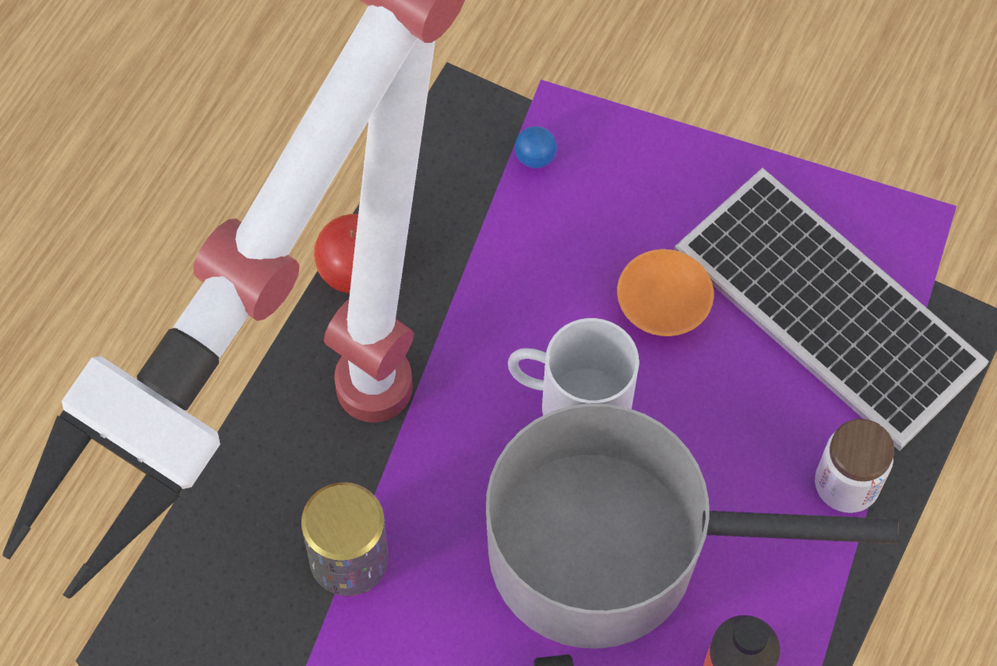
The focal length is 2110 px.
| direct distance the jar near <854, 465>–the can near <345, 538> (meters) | 0.47 |
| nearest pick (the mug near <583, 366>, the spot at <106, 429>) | spot at <106, 429> |
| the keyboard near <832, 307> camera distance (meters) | 2.08 |
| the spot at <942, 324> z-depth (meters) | 2.08 |
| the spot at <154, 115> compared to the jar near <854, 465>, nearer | jar near <854, 465> |
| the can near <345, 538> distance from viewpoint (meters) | 1.87 |
